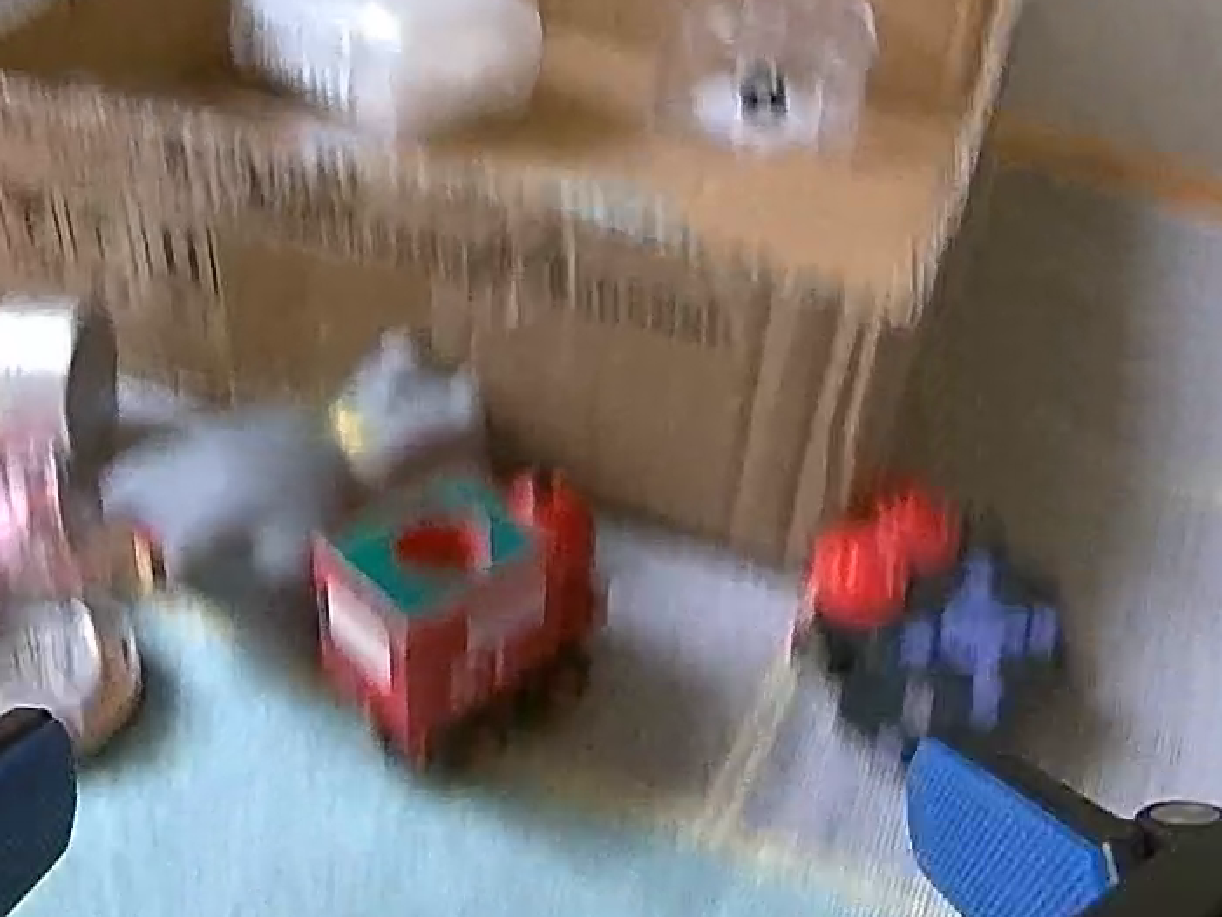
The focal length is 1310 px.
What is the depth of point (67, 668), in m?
0.25
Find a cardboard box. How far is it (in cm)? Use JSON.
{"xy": [691, 328], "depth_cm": 25.4}
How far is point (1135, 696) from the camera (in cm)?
26.2
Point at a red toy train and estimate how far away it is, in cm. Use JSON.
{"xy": [457, 597], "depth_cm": 21.9}
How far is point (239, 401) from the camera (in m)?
0.32
